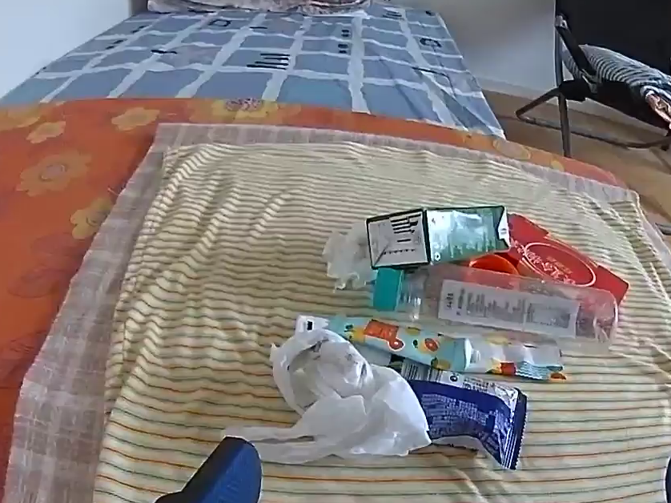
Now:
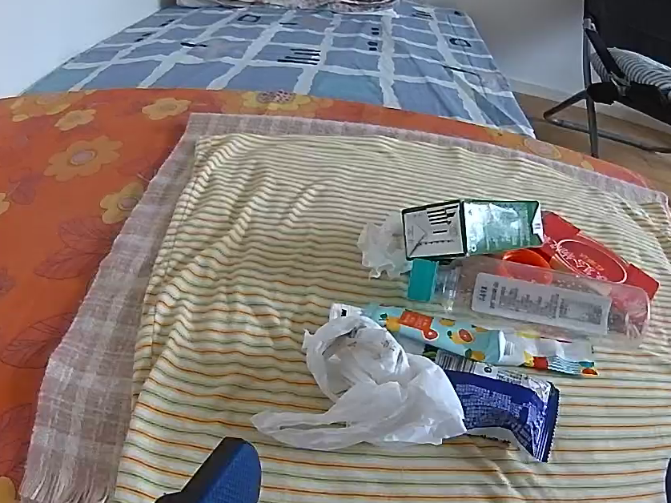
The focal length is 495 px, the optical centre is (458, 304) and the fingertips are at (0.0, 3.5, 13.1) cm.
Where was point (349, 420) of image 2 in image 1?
[316, 433]
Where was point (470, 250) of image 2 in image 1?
[434, 258]
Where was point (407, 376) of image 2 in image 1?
[371, 389]
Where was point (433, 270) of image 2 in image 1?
[398, 279]
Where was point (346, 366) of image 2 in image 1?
[311, 380]
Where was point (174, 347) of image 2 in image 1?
[143, 363]
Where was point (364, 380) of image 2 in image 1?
[329, 393]
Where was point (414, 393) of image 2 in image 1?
[378, 406]
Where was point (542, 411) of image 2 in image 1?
[509, 418]
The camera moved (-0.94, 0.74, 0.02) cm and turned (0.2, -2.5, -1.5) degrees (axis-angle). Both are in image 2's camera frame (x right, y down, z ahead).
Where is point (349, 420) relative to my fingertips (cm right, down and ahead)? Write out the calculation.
Same point in image 1: (316, 433)
Lens distortion: too large to triangulate
Estimated depth ≈ 26.4 cm
Right of the camera ≈ -6.0 cm
Down from the camera ≈ 6.4 cm
From the fingertips = (right, down, depth) - fingertips = (-6.0, 6.4, 26.4) - (0.0, 3.5, 13.1) = (-6.0, 2.9, 13.3) cm
Would closing now pinch that exact spot? no
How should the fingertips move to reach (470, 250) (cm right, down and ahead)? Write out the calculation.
Same point in image 1: (434, 258)
Lens distortion: small
Corrected for the turn = (434, 258) rotated by (-0.2, 2.5, 1.5) degrees = (457, 259)
Shift in x = 457 - 470 = -13 px
Pixels from centre = 457 - 458 = -1 px
Depth = (focal length · move right - pixels from centre · move ahead) / shift = (495 · (-0.94) - (-1) · 0.02) / (-13) = (-465.3 - (-0.02)) / (-13) = -465.28 / (-13) = 35.8 cm
Right of the camera = (x - centre x) · depth / focal length = (470 - 458) · 35.8 / 495 = 0.9 cm
Down from the camera = (y - centre y) · depth / focal length = (250 - 304) · 35.8 / 495 = -3.9 cm
From the fingertips = (right, down, depth) - fingertips = (0.9, -3.9, 35.8) - (0.0, 3.5, 13.1) = (0.9, -7.4, 22.7) cm
Would closing now pinch that exact spot? no
